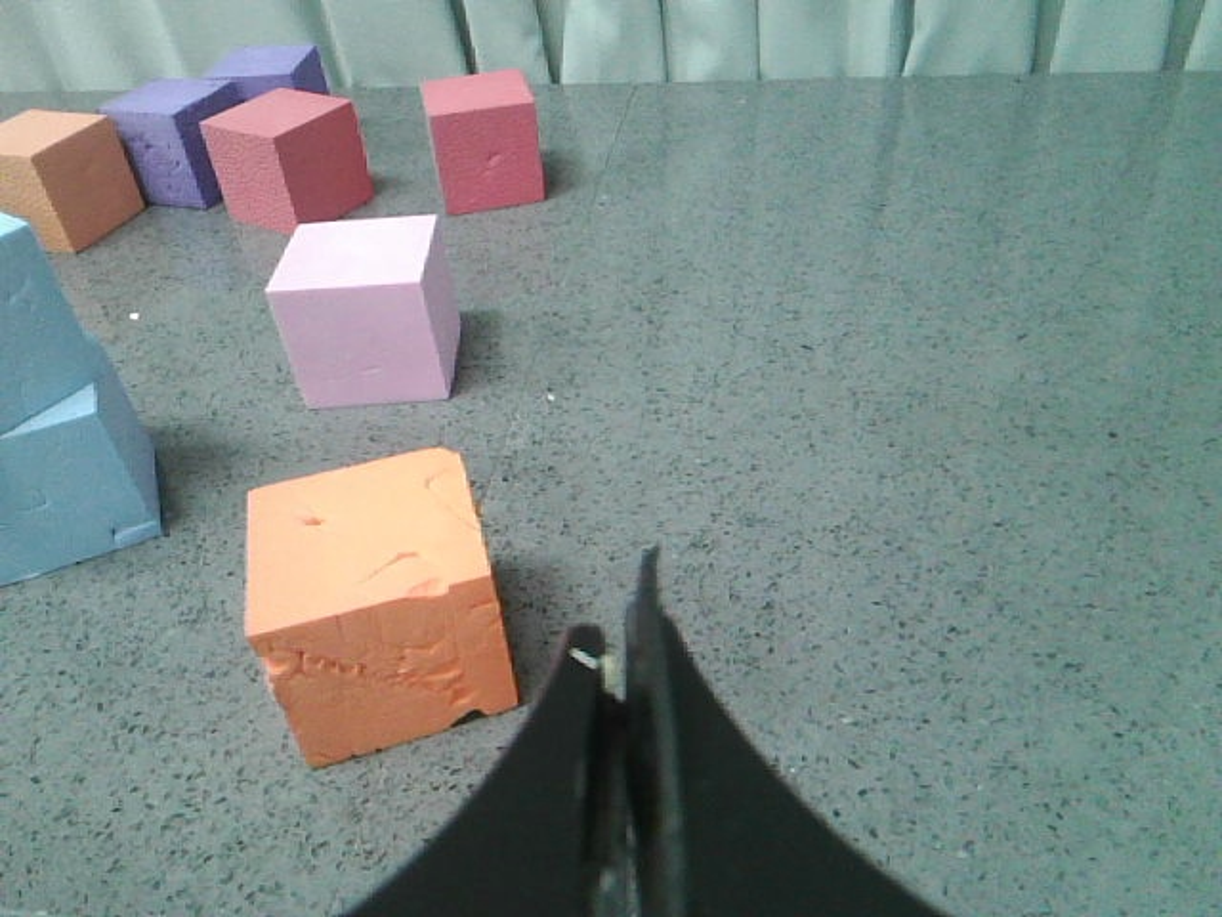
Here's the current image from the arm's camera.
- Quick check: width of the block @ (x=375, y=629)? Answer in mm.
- That'd be about 62 millimeters.
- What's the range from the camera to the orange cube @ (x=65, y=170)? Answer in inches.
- Roughly 21.1 inches from the viewpoint.
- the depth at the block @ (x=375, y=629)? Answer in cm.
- Approximately 24.8 centimeters.
